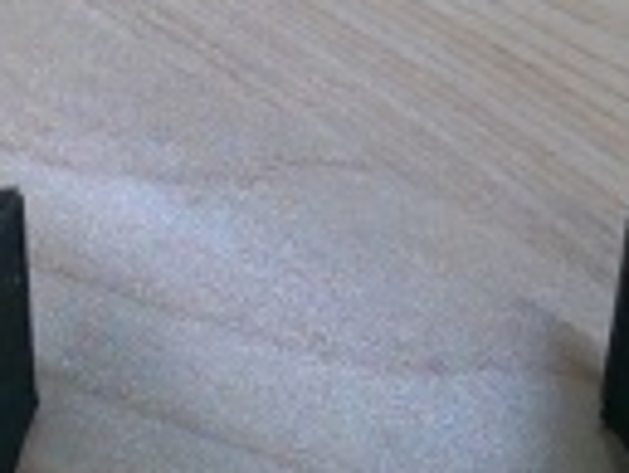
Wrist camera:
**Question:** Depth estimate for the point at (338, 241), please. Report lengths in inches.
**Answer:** About 4.7 inches.

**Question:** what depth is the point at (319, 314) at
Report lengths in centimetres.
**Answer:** About 11.5 centimetres.

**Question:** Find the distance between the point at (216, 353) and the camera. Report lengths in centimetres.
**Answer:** About 11.2 centimetres.

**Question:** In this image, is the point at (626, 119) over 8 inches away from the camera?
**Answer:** No.

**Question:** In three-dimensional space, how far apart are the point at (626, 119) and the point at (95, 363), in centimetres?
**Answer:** About 6.9 centimetres.

